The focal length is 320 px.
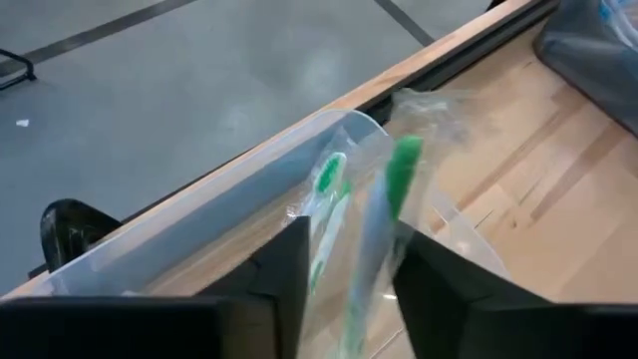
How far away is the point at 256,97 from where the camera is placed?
51.93 inches

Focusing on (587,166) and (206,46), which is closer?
(587,166)

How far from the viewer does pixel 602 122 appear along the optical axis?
30.5cm

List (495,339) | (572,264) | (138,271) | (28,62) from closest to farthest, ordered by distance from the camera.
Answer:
(495,339)
(138,271)
(572,264)
(28,62)

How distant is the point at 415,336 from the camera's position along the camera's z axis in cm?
8.3

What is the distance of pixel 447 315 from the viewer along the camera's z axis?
66 millimetres

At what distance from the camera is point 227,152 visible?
1.212m

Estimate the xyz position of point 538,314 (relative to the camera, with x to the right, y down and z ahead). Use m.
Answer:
(0.029, 0.017, 0.042)

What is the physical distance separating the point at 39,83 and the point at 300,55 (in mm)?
1041

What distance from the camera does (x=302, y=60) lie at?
4.650ft

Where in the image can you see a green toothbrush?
[384, 215]

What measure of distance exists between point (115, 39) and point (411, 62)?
4.982 feet

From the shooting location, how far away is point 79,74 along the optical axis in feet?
4.206

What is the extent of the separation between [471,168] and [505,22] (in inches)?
6.80

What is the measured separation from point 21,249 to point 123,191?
334 mm

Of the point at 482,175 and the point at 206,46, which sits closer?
the point at 482,175

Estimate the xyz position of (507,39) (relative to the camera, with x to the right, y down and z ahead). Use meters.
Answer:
(0.191, -0.146, 0.327)

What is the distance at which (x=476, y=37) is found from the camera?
31.4 cm
